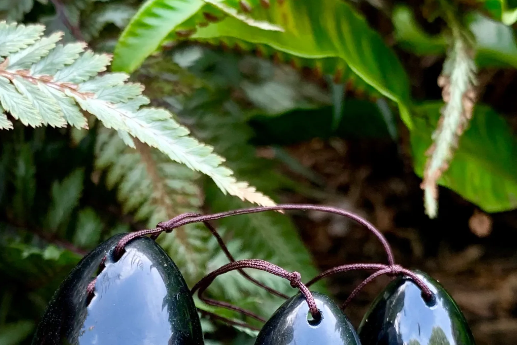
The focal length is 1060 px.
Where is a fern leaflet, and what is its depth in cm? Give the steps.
Location: (451, 111)
Endpoints: (430, 216), (467, 32)
Size in the image = √((467 − 430)² + (216 − 32)²) = 188 px
Actual size ≈ 4.4 cm
Distance = focal length × actual size / size in the image = 1060 × 4.4 / 188 = 24.8 cm
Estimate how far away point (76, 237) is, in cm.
28.3
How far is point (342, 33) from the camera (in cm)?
28.0
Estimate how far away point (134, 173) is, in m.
0.27
